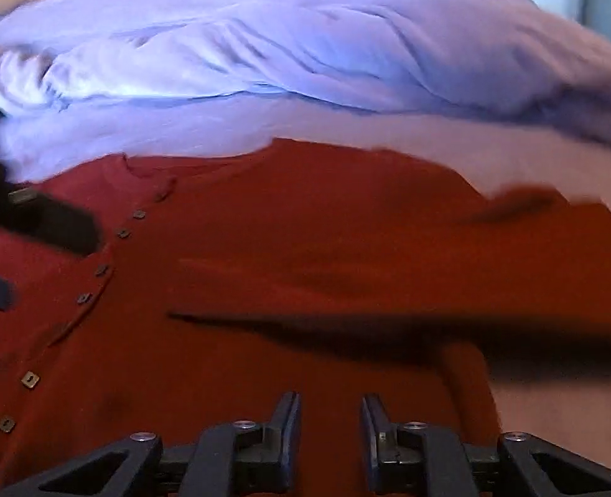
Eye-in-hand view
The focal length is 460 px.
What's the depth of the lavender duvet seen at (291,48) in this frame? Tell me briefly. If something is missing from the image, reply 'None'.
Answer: The lavender duvet seen at (291,48) sits 606 mm from the camera.
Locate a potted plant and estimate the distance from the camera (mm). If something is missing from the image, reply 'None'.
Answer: None
